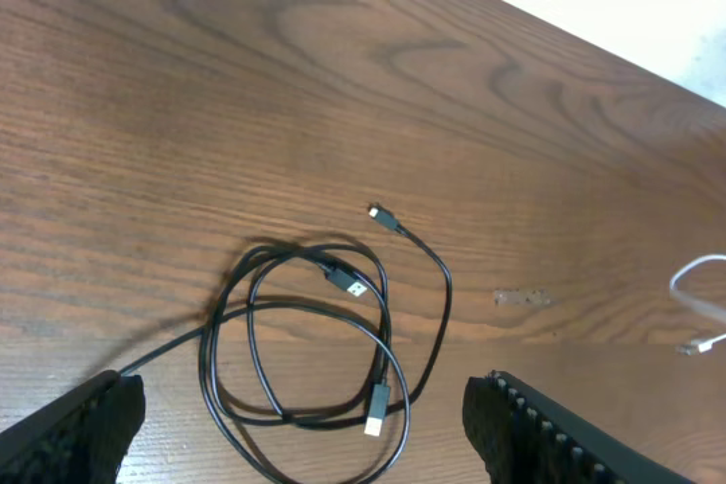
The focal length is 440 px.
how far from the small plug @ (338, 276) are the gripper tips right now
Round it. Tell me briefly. roughly 25 cm
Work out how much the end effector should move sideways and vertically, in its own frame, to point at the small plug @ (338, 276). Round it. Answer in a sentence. You'd move 2 cm right and 10 cm down.
